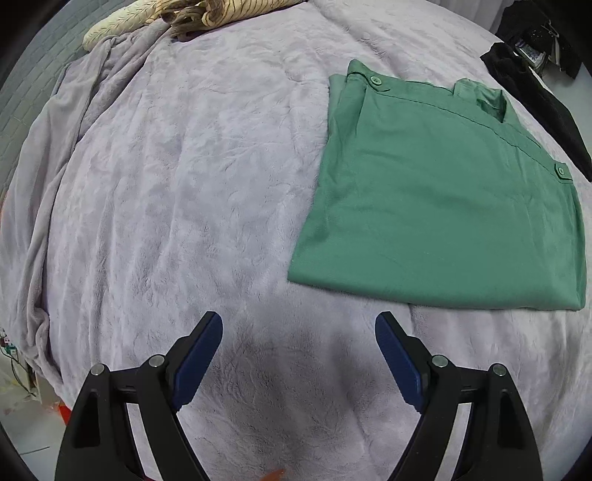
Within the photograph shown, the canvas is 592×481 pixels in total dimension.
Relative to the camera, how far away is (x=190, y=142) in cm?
24.0

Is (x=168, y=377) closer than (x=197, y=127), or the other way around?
(x=168, y=377)

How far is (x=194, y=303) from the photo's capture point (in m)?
0.182

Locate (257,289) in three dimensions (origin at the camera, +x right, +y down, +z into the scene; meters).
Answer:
(-0.035, 0.032, 0.191)

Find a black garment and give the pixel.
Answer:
(536, 96)

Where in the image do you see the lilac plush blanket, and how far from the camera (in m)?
(184, 184), 0.220 m

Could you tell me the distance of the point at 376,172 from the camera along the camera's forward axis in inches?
7.81

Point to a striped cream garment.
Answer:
(192, 11)

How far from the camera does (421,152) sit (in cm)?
20.5

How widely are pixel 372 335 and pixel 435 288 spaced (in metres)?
0.069

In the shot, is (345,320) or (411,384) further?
(345,320)

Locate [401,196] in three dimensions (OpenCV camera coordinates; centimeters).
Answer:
(9.7, -5.2, 19.4)

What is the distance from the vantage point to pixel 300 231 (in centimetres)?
20.2

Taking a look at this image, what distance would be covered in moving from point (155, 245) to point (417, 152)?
0.290m

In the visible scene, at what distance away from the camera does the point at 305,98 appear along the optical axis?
0.234 metres

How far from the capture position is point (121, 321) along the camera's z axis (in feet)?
0.582

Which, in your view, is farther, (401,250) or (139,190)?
(139,190)

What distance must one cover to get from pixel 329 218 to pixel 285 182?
6.3cm

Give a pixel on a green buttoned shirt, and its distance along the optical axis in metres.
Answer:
[444, 192], 0.192 metres

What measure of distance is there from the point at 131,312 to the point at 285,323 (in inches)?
6.22

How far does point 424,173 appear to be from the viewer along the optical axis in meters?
0.200
